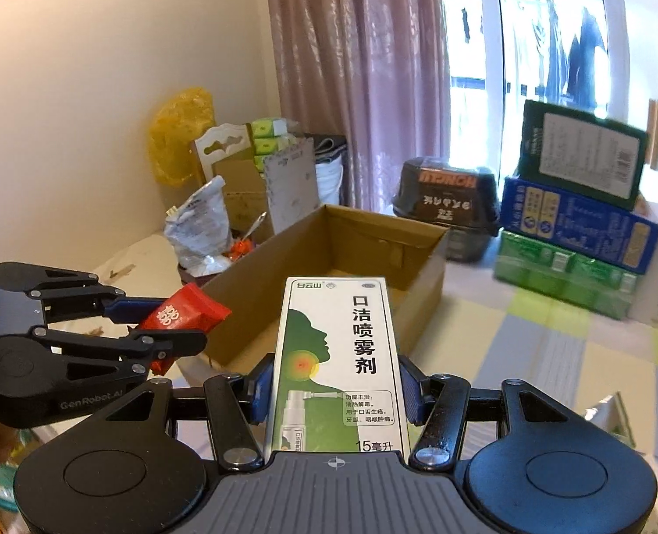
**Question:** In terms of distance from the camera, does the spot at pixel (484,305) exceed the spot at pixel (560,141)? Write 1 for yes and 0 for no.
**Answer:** 1

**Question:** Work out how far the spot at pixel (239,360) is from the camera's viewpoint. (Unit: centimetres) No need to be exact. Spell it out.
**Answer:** forty-two centimetres

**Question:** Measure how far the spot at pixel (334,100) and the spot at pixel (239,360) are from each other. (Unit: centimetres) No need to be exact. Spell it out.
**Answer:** one hundred fifty-four centimetres

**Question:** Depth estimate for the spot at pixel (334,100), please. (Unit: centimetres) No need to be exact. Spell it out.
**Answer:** one hundred fifty-nine centimetres

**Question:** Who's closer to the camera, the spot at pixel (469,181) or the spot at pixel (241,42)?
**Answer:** the spot at pixel (469,181)

